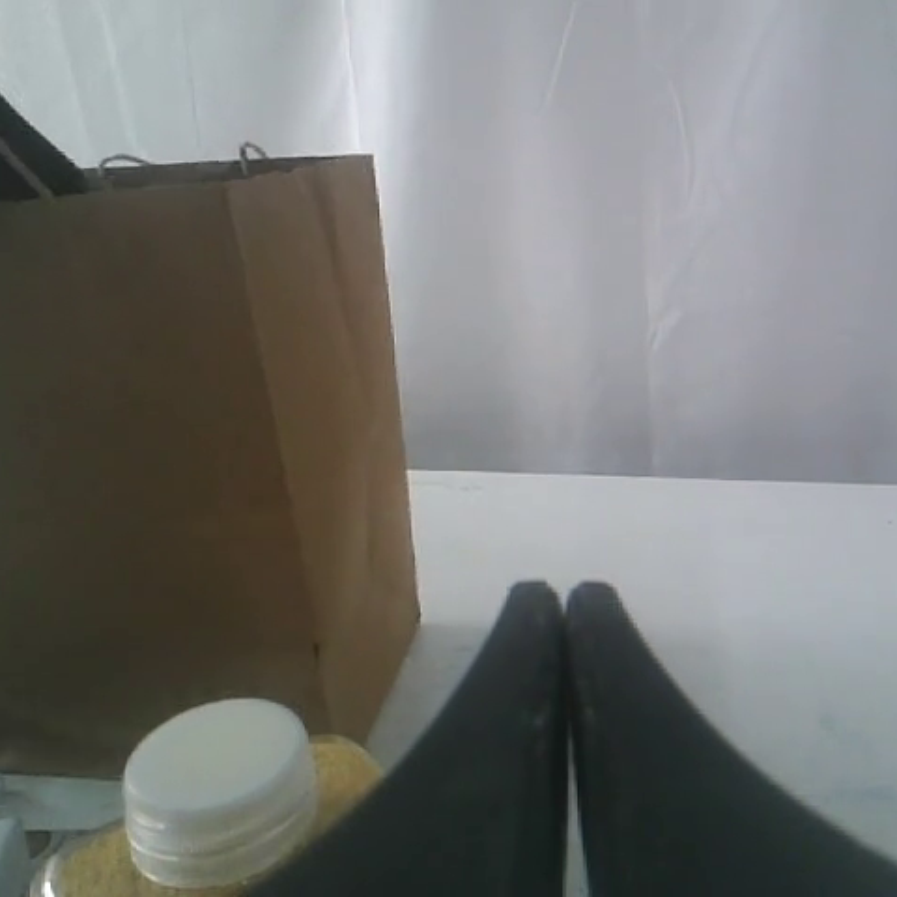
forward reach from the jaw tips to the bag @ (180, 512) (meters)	0.242
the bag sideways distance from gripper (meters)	0.148 left
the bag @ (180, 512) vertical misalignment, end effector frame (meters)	0.097 down
